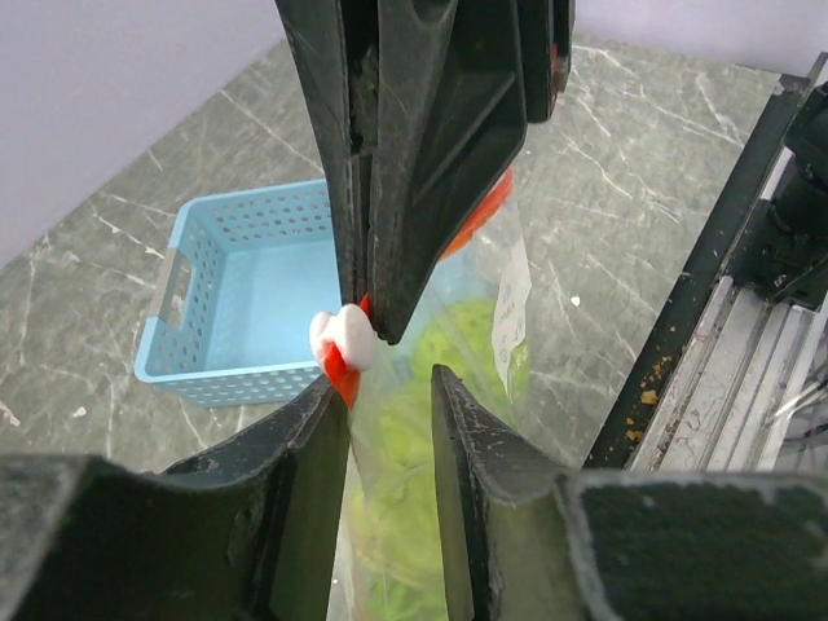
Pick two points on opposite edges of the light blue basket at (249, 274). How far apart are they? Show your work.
True size ≈ 22.4 cm
Edge pixels: (215, 407), (279, 187)
Apparent size = √((279 − 215)² + (407 − 187)²) = 229 px
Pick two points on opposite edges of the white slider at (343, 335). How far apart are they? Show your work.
True size ≈ 1.2 cm
Edge pixels: (343, 307), (343, 359)
Apparent size = 359 − 307 = 52 px
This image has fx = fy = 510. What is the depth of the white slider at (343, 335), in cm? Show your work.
Depth = focal length × true size / apparent size = 510 × 1.2 / 52 = 11.8 cm
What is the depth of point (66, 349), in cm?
54.6
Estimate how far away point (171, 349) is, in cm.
45.6
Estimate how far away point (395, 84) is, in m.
0.109
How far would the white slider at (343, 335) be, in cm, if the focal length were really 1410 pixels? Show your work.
Depth = focal length × true size / apparent size = 1410 × 1.2 / 52 = 32.5 cm
